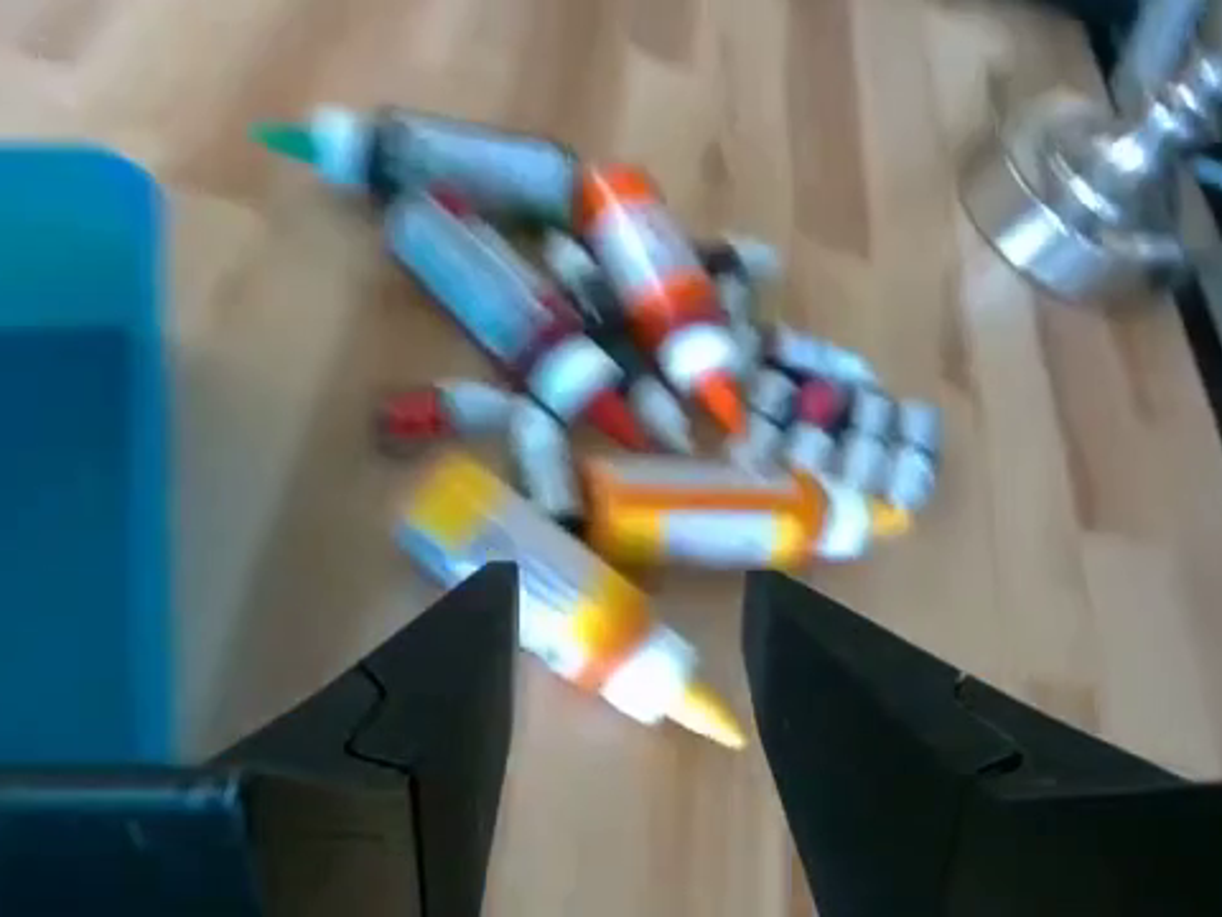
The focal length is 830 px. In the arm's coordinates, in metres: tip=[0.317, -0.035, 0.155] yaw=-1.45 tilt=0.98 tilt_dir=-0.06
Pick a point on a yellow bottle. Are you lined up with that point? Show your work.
Yellow bottle: at (566, 607)
Going straight down, the gripper lands at: (476, 832)
Error right in the picture ≈ 0.018 m
Error up in the picture ≈ 0.054 m
Picture right, in the arm's axes = (cos(yaw), sin(yaw)) = (cos(-1.45), sin(-1.45)) = (0.121, -0.993)
Picture up, in the arm's axes = (-sin(yaw), cos(yaw)) = (0.993, 0.121)
Move = error right * picture right + error up * picture up = 0.018 * (0.121, -0.993) + 0.054 * (0.993, 0.121) = (0.056, -0.011) m
Goal = tip + move = (0.317, -0.035) + (0.056, -0.011) = (0.373, -0.046) m
Length of the move = sqrt(0.056^2 + (-0.011)^2) = 0.057 m
Lined up (within 0.02 m)? 0.057 >= 0.02, so no
